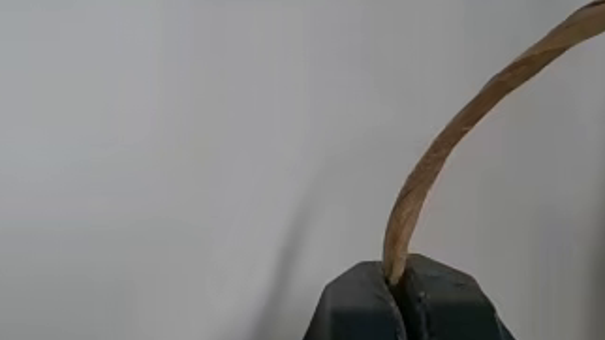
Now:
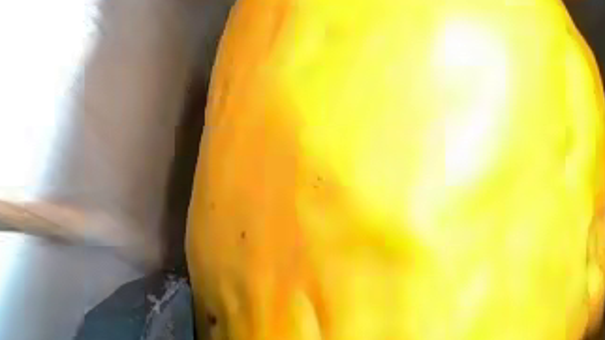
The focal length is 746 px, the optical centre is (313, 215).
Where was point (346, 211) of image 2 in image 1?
out of view
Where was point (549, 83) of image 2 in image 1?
out of view
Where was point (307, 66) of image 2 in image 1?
out of view
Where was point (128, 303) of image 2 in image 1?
on the gripper
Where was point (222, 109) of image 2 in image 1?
out of view
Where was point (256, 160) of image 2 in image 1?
out of view
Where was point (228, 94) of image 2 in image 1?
out of view
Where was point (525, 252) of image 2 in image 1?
out of view
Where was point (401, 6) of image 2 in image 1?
out of view
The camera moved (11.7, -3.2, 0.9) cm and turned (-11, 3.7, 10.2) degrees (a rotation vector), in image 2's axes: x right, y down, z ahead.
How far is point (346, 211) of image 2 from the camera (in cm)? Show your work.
Match in image 1: out of view, so can't triangulate
Depth by eye ≈ 7.2 cm
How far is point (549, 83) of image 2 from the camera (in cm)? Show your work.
Match in image 1: out of view, so can't triangulate
Depth by eye ≈ 7.8 cm
